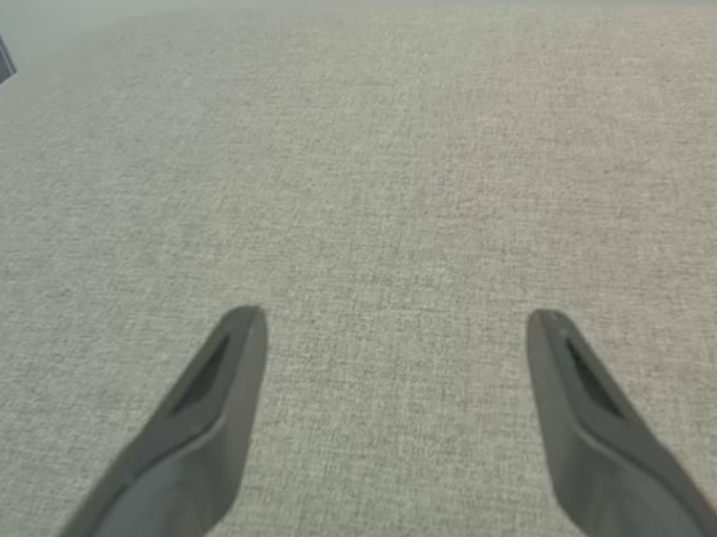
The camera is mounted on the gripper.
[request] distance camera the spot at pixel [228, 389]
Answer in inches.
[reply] Approximately 3.4 inches
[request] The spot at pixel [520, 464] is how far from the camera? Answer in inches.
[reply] Approximately 6.4 inches
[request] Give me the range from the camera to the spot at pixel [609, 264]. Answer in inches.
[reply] Approximately 8.1 inches
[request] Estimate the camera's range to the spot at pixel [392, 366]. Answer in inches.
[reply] Approximately 7.4 inches
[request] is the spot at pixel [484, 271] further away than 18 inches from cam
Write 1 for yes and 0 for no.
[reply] 0
